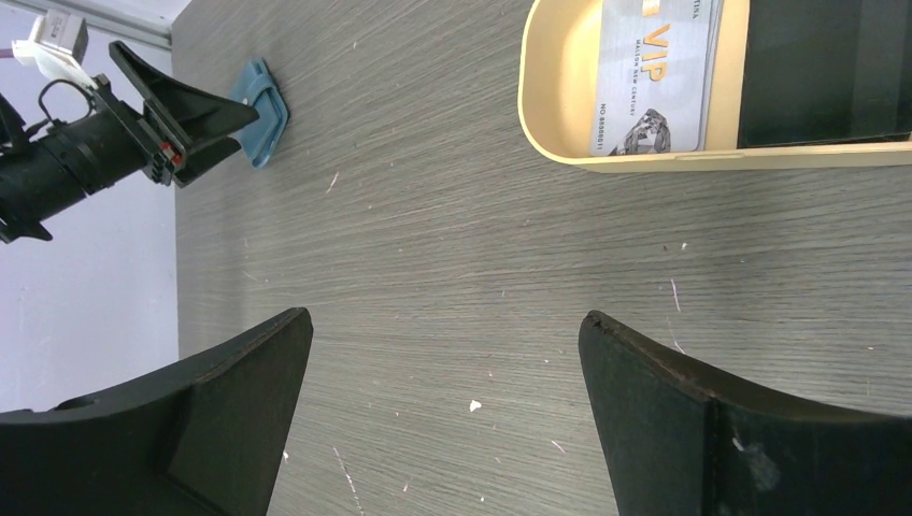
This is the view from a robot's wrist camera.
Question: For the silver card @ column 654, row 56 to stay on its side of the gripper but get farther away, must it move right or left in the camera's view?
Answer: right

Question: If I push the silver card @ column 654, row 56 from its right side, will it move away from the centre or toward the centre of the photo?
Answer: toward the centre

